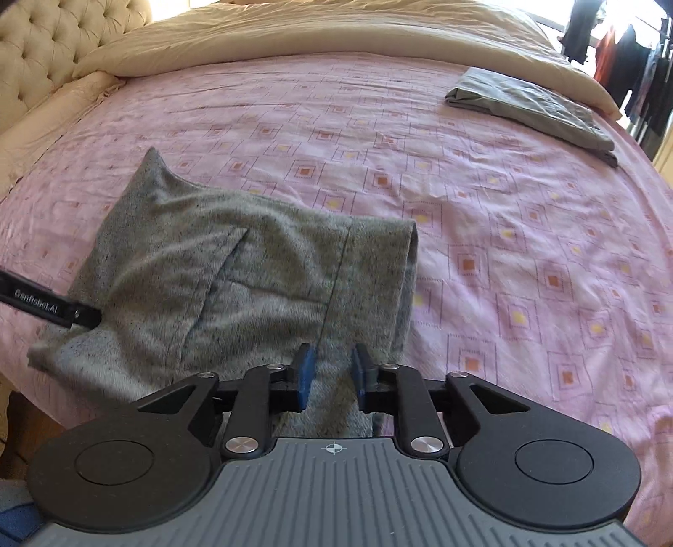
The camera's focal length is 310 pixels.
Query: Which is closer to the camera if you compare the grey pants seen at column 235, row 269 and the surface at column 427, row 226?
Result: I'd say the grey pants seen at column 235, row 269.
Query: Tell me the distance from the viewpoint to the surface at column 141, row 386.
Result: Its depth is about 13.9 centimetres.
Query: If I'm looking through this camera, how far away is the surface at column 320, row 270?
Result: The depth is 17.5 centimetres.
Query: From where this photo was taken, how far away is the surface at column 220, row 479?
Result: It's about 4.7 centimetres away.
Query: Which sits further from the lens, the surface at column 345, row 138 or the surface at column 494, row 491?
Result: The surface at column 345, row 138 lies farther out.
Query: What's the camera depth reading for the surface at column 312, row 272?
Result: That's 17.5 centimetres.
